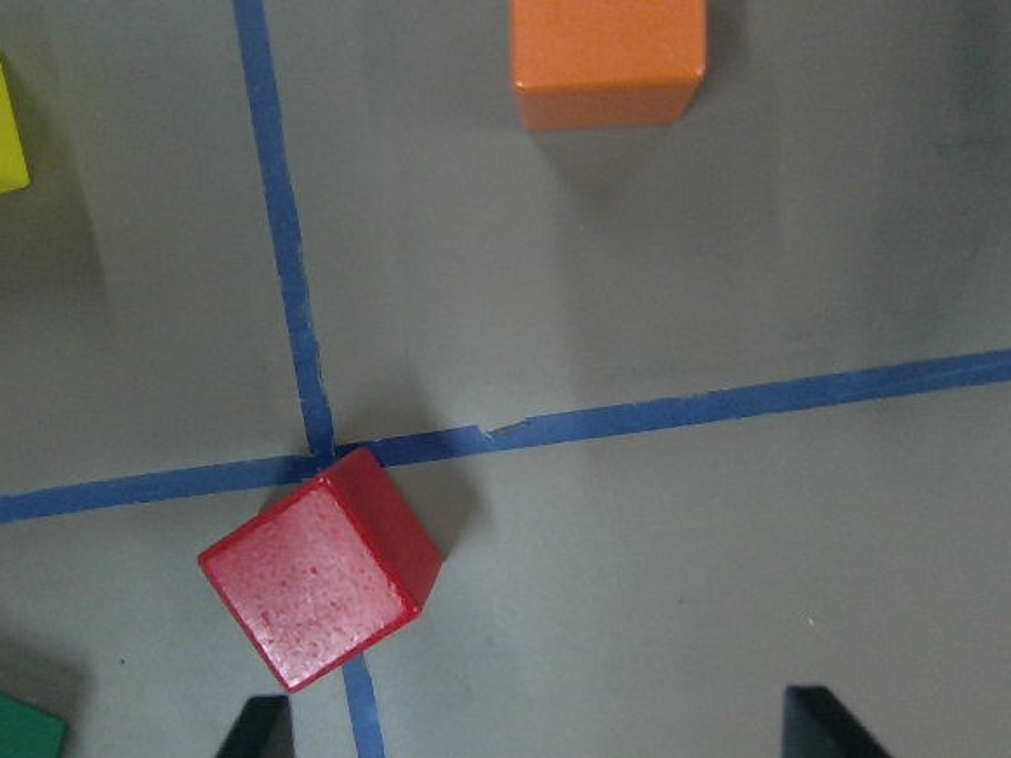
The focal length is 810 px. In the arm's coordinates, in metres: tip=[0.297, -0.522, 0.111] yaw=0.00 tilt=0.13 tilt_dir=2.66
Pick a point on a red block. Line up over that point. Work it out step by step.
Red block: at (336, 565)
Where the gripper would land: (547, 570)
Gap right in the picture ≈ -0.059 m
Gap up in the picture ≈ 0.013 m
Picture right, in the arm's axes = (cos(yaw), sin(yaw)) = (cos(0.00), sin(0.00)) = (1.000, 0.000)
Picture up, in the arm's axes = (-sin(yaw), cos(yaw)) = (0.000, 1.000)
Move = gap right · picture right + gap up · picture up = -0.059 · (1.000, 0.000) + 0.013 · (0.000, 1.000) = (-0.059, 0.013) m
Goal = tip + move = (0.297, -0.522) + (-0.059, 0.013) = (0.238, -0.509) m
Distance to move = √((-0.059)² + 0.013²) = 0.060 m
Lined up before the move (within 0.02 m)? 0.060 ≥ 0.02, so no
